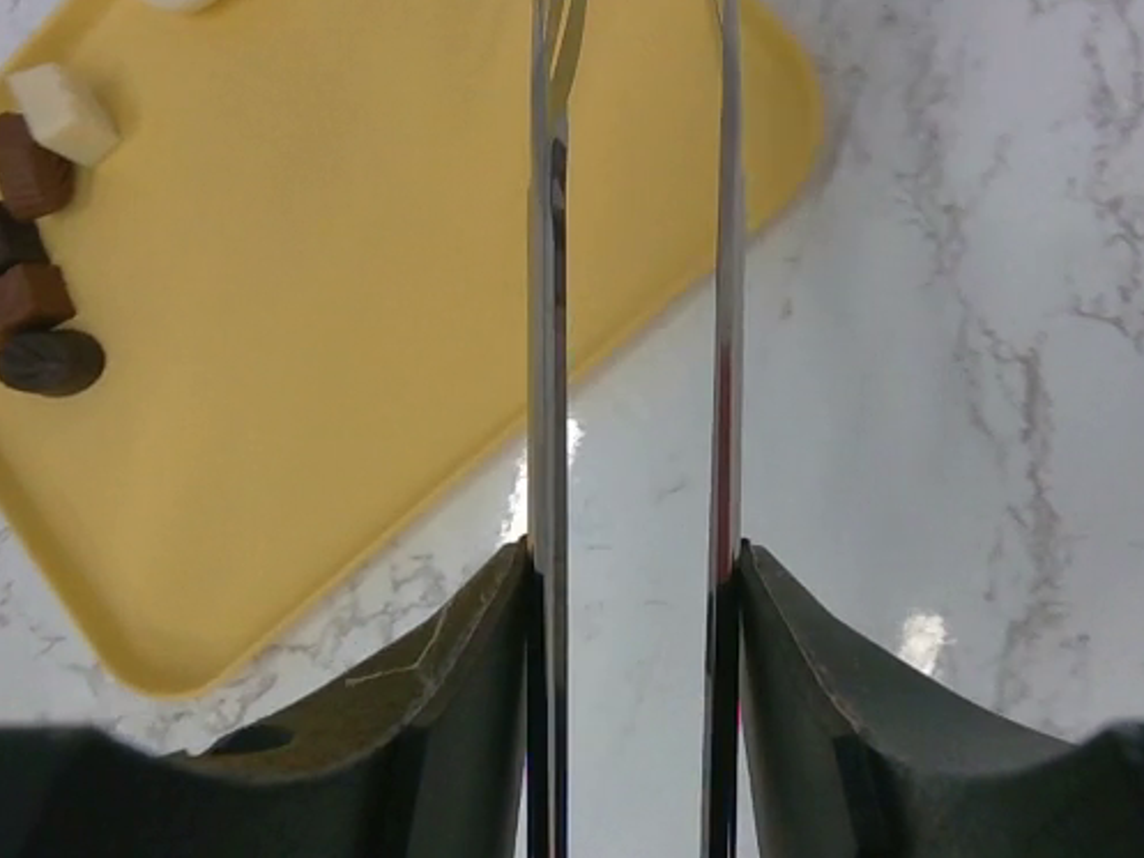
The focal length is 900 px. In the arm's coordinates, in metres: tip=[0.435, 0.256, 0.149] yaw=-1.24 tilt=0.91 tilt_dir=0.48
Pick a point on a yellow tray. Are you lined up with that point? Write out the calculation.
Yellow tray: pixel (293, 249)
Where the gripper would land if lowered vertically: (718, 523)
Gap right in the image ≈ -0.145 m
Gap up in the image ≈ 0.093 m
Image right, in the arm's axes = (cos(yaw), sin(yaw)) = (cos(-1.24), sin(-1.24)) = (0.325, -0.946)
Image up, in the arm's axes = (-sin(yaw), cos(yaw)) = (0.946, 0.325)
Move = gap right · image right + gap up · image up = -0.145 · (0.325, -0.946) + 0.093 · (0.946, 0.325) = (0.041, 0.167) m
New position = tip + move = (0.435, 0.256) + (0.041, 0.167) = (0.476, 0.423) m
Length of the move = √(0.041² + 0.167²) = 0.172 m
Lined up (within 0.02 m)? 0.172 ≥ 0.02, so no
